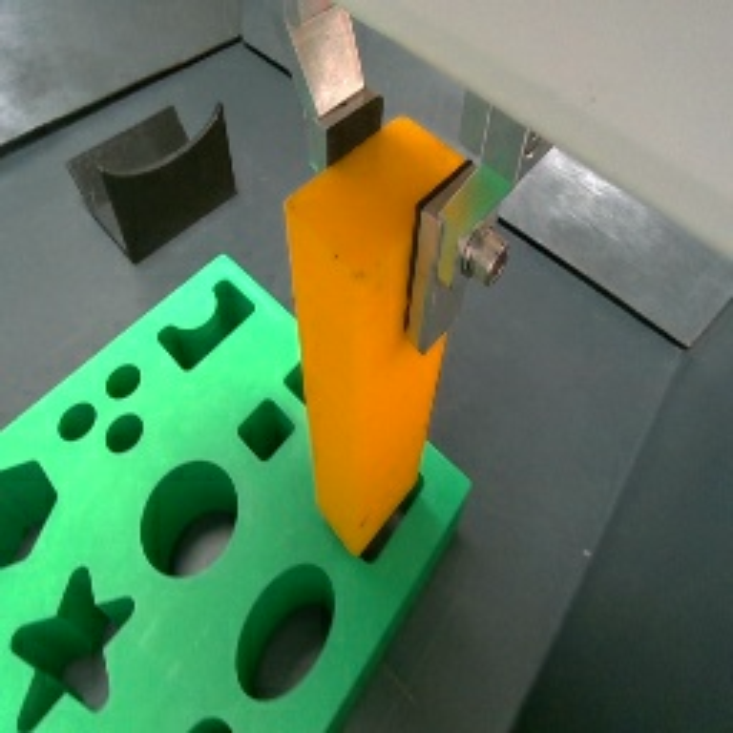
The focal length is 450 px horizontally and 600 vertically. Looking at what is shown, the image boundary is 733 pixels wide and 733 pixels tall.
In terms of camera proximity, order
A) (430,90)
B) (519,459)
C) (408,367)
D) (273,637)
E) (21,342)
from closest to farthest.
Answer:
(408,367) < (273,637) < (519,459) < (21,342) < (430,90)

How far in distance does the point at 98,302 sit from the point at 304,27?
1.158ft

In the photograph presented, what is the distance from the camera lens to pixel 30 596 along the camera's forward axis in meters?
0.224

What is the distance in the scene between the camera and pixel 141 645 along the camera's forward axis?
215 mm

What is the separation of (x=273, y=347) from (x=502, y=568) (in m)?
0.186

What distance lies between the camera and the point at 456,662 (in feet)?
0.853

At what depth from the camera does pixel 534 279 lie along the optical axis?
42.0 cm

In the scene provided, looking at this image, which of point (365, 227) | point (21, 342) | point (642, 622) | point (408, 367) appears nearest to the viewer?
point (365, 227)

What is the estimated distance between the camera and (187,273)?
16.27 inches

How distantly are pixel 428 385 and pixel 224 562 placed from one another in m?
0.133

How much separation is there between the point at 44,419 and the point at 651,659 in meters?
0.339

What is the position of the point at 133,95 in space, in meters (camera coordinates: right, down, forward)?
(-0.286, -0.262, 0.565)

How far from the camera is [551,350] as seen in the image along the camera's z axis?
0.378m

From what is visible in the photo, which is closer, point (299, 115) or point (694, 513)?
point (694, 513)

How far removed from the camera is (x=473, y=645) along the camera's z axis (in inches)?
10.43

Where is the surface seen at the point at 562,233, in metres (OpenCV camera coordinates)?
(0.195, -0.098, 0.426)

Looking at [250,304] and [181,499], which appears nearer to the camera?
[181,499]

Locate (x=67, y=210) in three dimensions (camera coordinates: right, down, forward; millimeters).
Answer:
(-297, -122, 454)

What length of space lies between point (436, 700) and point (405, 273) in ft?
0.671

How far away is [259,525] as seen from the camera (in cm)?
24.6

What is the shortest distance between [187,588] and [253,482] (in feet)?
0.176

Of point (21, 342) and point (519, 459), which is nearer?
point (519, 459)

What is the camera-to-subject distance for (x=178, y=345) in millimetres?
325
